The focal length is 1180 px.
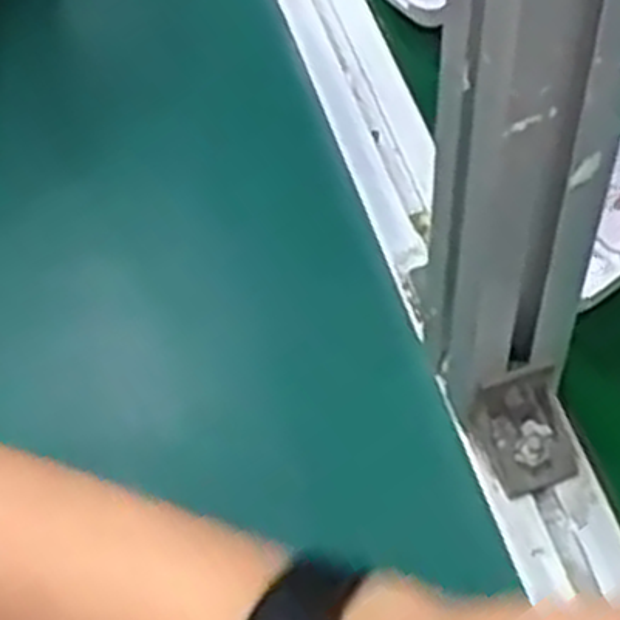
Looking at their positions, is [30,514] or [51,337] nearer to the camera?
[30,514]

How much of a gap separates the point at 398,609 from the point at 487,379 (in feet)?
0.38

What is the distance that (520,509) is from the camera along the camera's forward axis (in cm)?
41.8

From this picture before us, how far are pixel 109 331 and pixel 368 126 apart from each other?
0.15 m

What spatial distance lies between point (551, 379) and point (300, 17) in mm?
238

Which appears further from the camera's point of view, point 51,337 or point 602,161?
point 51,337

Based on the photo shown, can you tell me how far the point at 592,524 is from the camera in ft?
1.36

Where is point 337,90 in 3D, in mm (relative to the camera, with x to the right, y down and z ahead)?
(13, -99, 535)

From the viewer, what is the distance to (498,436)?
430 mm

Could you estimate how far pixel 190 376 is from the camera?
58.5cm

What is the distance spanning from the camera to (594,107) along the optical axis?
0.30 meters

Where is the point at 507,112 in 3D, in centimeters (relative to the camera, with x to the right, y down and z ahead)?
(5.0, -5.1, 29.7)

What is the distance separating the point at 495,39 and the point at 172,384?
32.9 cm

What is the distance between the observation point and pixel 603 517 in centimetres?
41.5

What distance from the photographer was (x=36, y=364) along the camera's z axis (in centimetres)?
54.3

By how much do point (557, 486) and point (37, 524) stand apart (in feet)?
0.59

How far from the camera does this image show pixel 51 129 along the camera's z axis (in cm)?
55.4

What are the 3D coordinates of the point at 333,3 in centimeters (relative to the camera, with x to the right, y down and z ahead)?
(1.1, -14.6, 56.4)

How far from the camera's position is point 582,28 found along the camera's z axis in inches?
10.88

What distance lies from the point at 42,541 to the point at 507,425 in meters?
0.17
